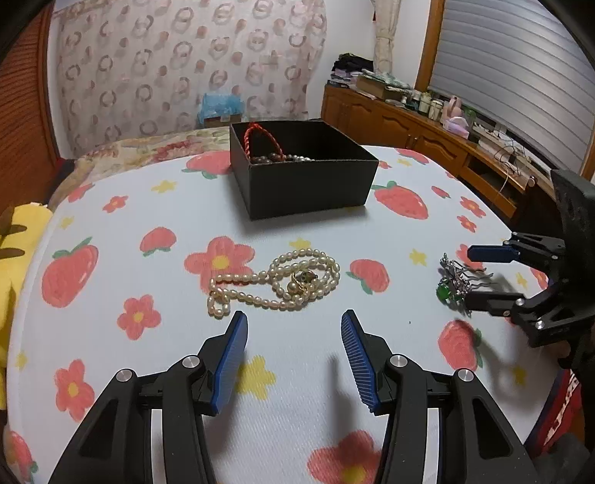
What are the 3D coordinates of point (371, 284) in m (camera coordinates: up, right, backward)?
(-0.033, 0.058, -0.176)

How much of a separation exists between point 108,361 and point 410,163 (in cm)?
48.8

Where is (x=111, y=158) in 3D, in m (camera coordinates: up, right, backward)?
(0.424, -0.900, -0.836)

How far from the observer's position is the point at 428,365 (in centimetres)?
12.9

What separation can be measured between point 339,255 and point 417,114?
1.690m

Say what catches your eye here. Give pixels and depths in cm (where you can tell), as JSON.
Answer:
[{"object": "red cord bracelet", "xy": [262, 140]}, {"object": "coiled pearl necklace", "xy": [275, 282]}, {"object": "yellow plush toy", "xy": [4, 265]}, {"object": "black open box", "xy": [303, 176], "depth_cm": 19.7}, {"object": "cloth", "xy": [142, 334], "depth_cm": 12.2}, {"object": "comb", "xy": [455, 282], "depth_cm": 17.6}]

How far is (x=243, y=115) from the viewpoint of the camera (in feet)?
6.012

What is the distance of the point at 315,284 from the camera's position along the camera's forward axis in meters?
0.162

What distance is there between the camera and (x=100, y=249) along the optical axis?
16.6 centimetres

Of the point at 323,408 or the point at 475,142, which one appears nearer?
the point at 323,408

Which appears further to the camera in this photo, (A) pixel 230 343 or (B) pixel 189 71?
(B) pixel 189 71

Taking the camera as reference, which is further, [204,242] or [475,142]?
[475,142]

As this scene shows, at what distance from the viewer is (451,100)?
3.661 ft

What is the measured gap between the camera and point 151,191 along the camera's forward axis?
23.6 cm

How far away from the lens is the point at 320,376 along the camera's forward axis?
121mm

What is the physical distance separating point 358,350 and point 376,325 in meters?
0.068

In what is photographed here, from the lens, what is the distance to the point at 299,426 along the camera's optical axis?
0.324 feet

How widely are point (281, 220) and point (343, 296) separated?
0.303 ft
